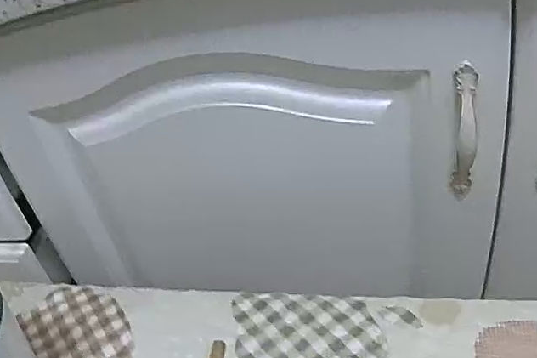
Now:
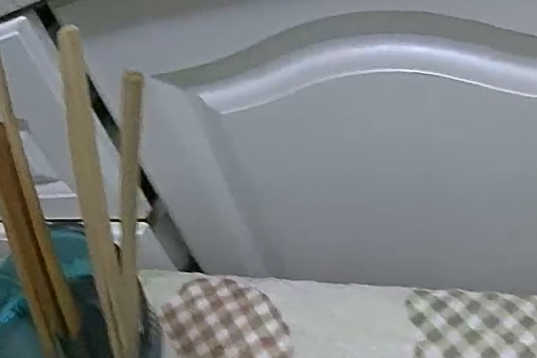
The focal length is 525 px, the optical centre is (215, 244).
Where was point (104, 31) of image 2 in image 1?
out of view
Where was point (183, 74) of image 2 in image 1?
[52, 111]
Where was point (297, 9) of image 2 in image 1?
[140, 55]
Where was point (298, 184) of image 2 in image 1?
[153, 207]
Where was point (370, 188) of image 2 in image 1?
[214, 210]
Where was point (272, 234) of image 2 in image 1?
[136, 254]
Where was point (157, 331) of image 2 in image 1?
out of view
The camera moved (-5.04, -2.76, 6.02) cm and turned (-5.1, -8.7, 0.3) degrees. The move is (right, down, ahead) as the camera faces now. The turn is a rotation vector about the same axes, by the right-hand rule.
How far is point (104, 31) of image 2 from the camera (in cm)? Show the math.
Same point in image 1: out of view, so can't triangulate
Depth by eye ≈ 34.8 cm
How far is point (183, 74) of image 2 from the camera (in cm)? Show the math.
Same point in image 1: (52, 111)
Lens distortion: too large to triangulate
Depth by eye ≈ 36.0 cm
